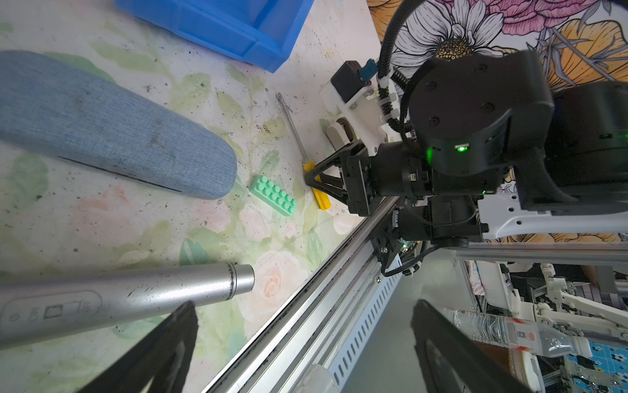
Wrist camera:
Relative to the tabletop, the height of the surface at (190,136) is 1.2in.
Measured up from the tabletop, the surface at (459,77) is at 7.9in.
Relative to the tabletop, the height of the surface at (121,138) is 1.3in.
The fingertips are 5.9in off the tabletop.
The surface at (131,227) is 0.0in above the tabletop.
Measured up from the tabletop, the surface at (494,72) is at 8.6in.
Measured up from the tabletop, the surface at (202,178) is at 1.3in.
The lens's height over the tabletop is 9.0in.
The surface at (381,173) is 4.4in above the tabletop.
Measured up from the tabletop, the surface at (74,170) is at 0.0in.
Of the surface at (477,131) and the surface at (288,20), the surface at (288,20) is lower.
